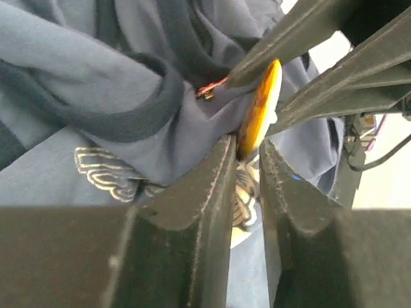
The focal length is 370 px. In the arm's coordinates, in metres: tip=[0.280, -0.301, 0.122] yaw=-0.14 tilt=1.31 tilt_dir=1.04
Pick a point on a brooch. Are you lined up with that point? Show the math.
Brooch: pixel (259, 107)
Where the gripper would land if lowered straight down: (161, 151)
Offset right in the picture ≈ -0.012 m (measured parallel to the ground, though from here the point appears right of the landing spot)
Offset up in the picture ≈ 0.011 m
Picture right, in the arm's axes = (cos(yaw), sin(yaw)) = (cos(-0.14), sin(-0.14)) = (0.990, -0.140)
Picture up, in the arm's axes = (-sin(yaw), cos(yaw)) = (0.140, 0.990)
Move = offset right × picture right + offset up × picture up = -0.012 × (0.990, -0.140) + 0.011 × (0.140, 0.990) = (-0.010, 0.013) m
Target = tip + move = (0.280, -0.301) + (-0.010, 0.013) = (0.270, -0.288) m
Distance to move = √((-0.010)² + 0.013²) = 0.016 m
Lined up (within 0.02 m)? 0.016 < 0.02, so yes
